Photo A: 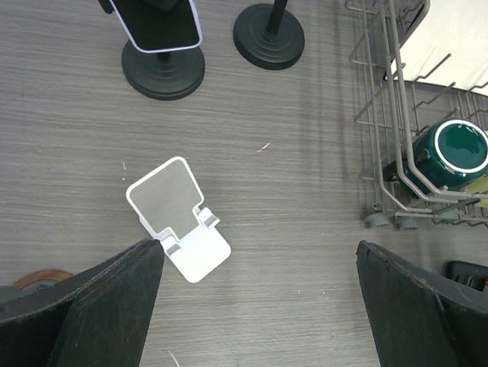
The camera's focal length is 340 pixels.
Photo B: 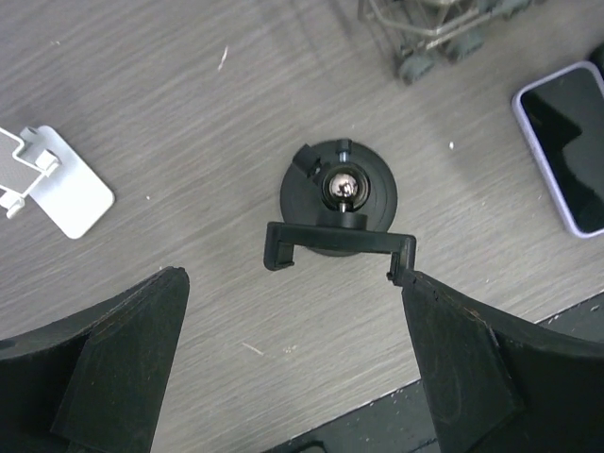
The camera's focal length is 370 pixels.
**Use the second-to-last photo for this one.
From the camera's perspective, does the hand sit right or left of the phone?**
right

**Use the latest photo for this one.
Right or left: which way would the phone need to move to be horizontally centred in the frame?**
left

